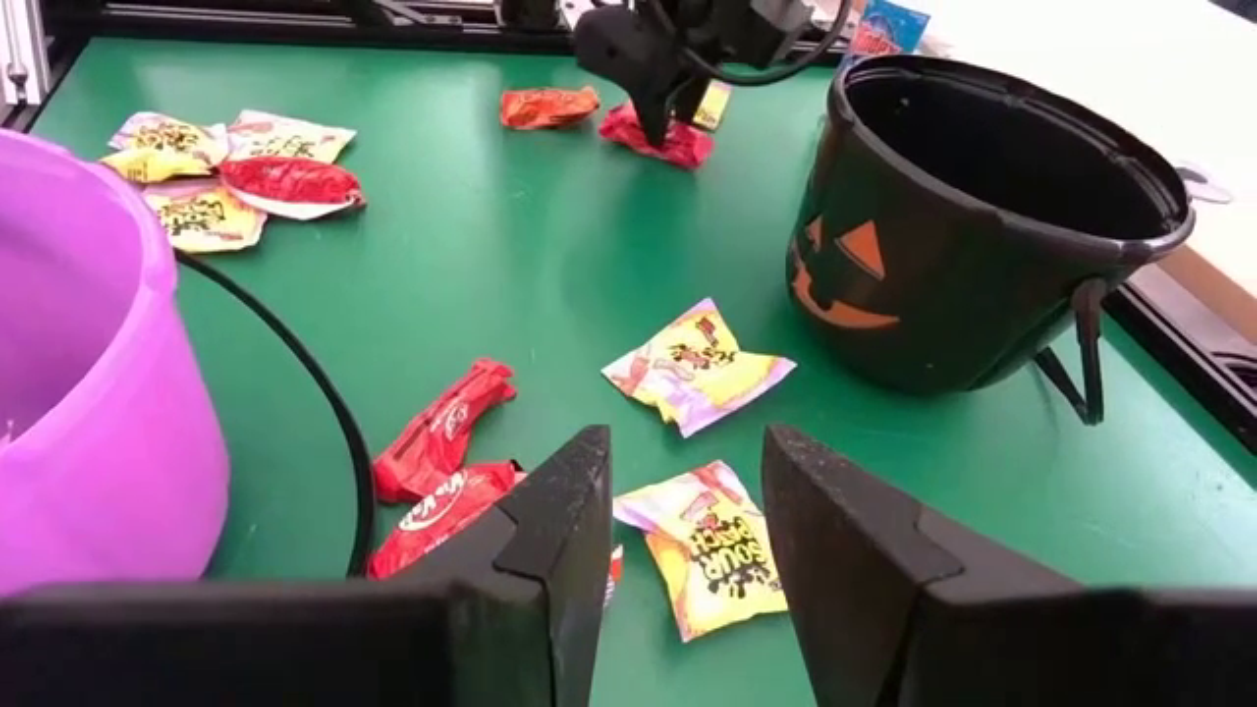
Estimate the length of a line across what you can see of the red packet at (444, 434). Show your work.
True span ~ 8.7 cm
Edge pixels: (381, 498), (510, 369)
Apparent span = sqrt((510 - 381)**2 + (498 - 369)**2) = 182 px
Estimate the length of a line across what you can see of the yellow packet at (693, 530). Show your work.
True span ~ 6.8 cm
Edge pixels: (674, 478), (728, 623)
Apparent span = sqrt((728 - 674)**2 + (623 - 478)**2) = 155 px
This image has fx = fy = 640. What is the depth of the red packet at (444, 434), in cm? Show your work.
Distance from the camera = focal length * true span / apparent span = 640 * 8.7 / 182 = 30.6 cm
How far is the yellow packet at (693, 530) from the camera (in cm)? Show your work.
Distance from the camera = focal length * true span / apparent span = 640 * 6.8 / 155 = 28.1 cm
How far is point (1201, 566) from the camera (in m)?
0.322
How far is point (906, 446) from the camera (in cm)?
34.7
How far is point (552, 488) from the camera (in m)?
0.080
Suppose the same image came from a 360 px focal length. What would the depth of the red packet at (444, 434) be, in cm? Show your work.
Distance from the camera = focal length * true span / apparent span = 360 * 8.7 / 182 = 17.2 cm
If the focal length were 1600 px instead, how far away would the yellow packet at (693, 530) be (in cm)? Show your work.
Distance from the camera = focal length * true span / apparent span = 1600 * 6.8 / 155 = 70.2 cm
